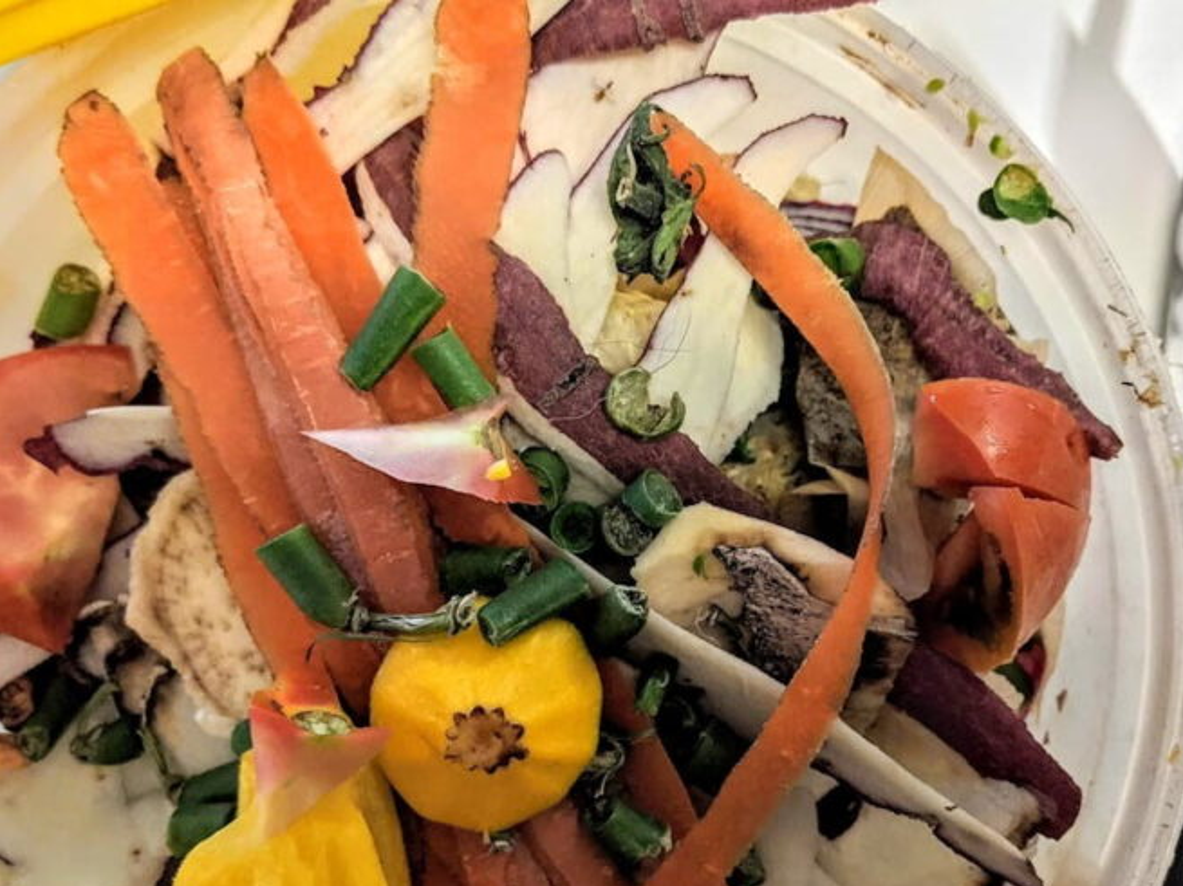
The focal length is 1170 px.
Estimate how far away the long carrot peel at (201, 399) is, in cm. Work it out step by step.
Endpoints: (88, 93), (349, 701)
Real size ≈ 9.0 cm
Apparent size = √((349 - 88)² + (701 - 93)²) = 662 px
Distance from the camera = focal length · real size / apparent size = 1170 · 9.0 / 662 = 15.9 cm
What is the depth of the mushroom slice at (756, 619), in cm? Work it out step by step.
Endpoints: (658, 533), (902, 665)
Real size ≈ 3.9 cm
Apparent size = √((902 - 658)² + (665 - 533)²) = 277 px
Distance from the camera = focal length · real size / apparent size = 1170 · 3.9 / 277 = 16.5 cm
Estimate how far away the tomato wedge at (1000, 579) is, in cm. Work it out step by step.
Endpoints: (1042, 498), (968, 666)
Real size ≈ 2.6 cm
Apparent size = √((1042 - 968)² + (666 - 498)²) = 184 px
Distance from the camera = focal length · real size / apparent size = 1170 · 2.6 / 184 = 16.5 cm
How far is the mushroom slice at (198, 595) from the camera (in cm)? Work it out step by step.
Endpoints: (158, 493), (243, 717)
Real size ≈ 3.4 cm
Apparent size = √((243 - 158)² + (717 - 493)²) = 240 px
Distance from the camera = focal length · real size / apparent size = 1170 · 3.4 / 240 = 16.6 cm
